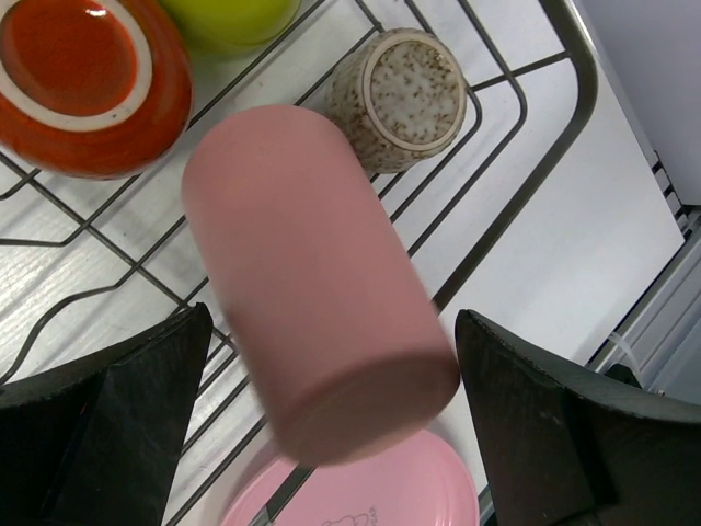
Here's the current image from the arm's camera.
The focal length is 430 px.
Given the dish rack at (83, 252), is the small greenish speckled cup at (398, 93) left or right of it in the image?
Options: left | right
Answer:
right
which way does the pink plate at (417, 484) move in the image to get to the dish rack at (83, 252), up or down?
Options: down | up
Answer:
up
Is the pink plate at (417, 484) to the right of the dish rack at (83, 252) or to the left of it, in the image?
Options: right | left
Answer:
right
With respect to the pink plate at (417, 484), where is the small greenish speckled cup at (398, 93) in depth from the camera: farther or closer?
Options: farther | closer
Answer:
closer
Ignoring left and right, is the dish rack at (83, 252) up or down from the small greenish speckled cup at (398, 93) in the picture?
Options: up | down
Answer:
down
